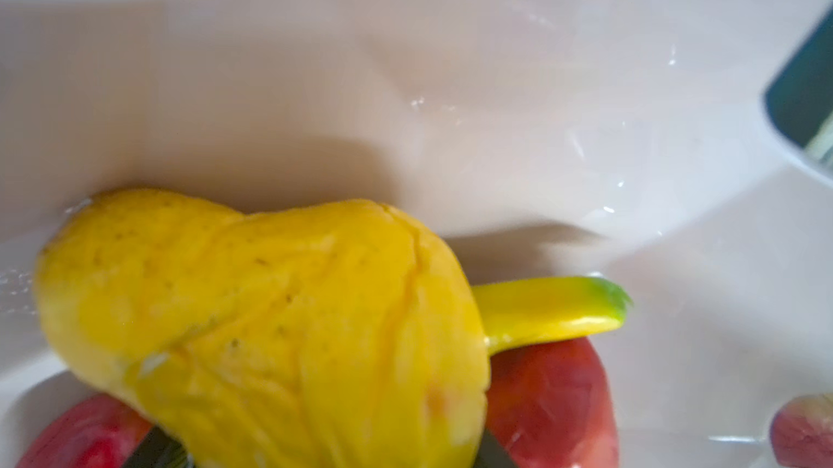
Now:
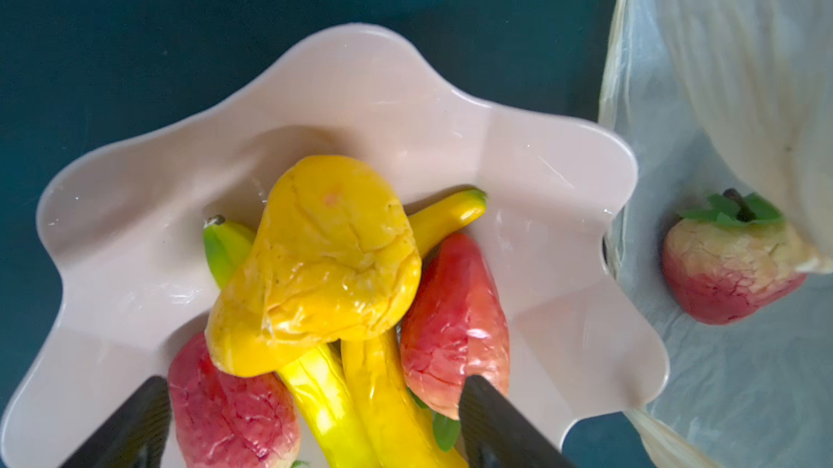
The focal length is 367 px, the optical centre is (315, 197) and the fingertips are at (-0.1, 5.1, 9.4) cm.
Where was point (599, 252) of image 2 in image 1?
[770, 419]
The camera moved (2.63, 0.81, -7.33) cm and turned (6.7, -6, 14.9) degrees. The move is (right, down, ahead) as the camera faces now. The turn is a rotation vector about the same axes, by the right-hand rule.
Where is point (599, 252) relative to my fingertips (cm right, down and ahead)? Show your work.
In image 1: (770, 419)
Lens distortion: small
With the camera's turn undone = (770, 419) rotated by (-6.7, 6, -14.9) degrees = (984, 361)
Disparity in x = 984 - 599 = 385 px
Pixels from centre = 984 - 315 = 669 px
Depth = (focal length * move right - pixels from centre * move ahead) / disparity = (367 * 2.63 - 669 * (-7.33)) / 385 = (965.21 - (-4903.77)) / 385 = 5868.98 / 385 = 15.2 cm
Right of the camera = (x - centre x) * depth / focal length = (599 - 315) * 15.2 / 367 = 11.8 cm
Down from the camera = (y - centre y) * depth / focal length = (252 - 197) * 15.2 / 367 = 2.3 cm
From the fingertips = (right, down, depth) - fingertips = (11.8, 2.3, 15.2) - (-0.1, 5.1, 9.4) = (11.9, -2.8, 5.8) cm
Between the fingers? no
